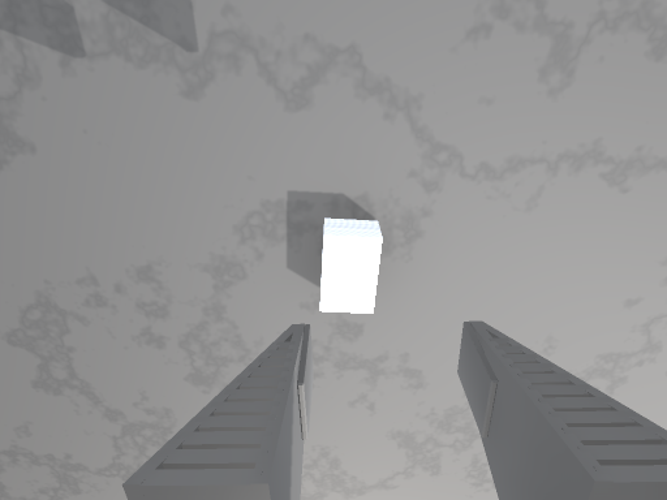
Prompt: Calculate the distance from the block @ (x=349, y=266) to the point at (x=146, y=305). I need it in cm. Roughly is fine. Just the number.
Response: 12

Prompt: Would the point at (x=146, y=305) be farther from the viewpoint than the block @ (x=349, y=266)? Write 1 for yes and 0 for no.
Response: 1

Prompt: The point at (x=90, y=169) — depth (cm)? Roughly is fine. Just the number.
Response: 19

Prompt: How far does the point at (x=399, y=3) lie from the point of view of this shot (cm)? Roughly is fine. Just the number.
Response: 16

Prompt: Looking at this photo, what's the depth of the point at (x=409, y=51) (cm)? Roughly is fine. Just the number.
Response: 17

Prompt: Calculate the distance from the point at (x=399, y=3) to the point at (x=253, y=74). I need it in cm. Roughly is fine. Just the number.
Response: 7

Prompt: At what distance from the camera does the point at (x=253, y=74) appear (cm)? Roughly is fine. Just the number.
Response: 17

